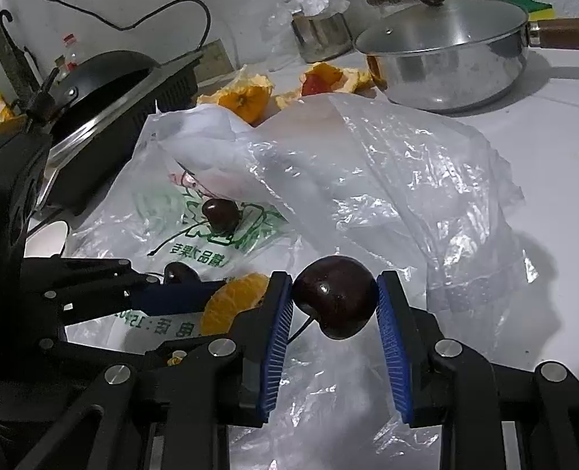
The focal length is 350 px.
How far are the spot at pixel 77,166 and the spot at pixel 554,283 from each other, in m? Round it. Roughly 0.52m
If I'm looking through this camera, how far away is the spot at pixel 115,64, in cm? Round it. Roughly 57cm
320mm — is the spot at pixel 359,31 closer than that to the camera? No
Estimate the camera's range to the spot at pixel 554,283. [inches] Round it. Roughly 5in
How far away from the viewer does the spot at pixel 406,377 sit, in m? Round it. Roughly 0.07m
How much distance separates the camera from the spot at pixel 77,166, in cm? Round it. Roughly 42cm
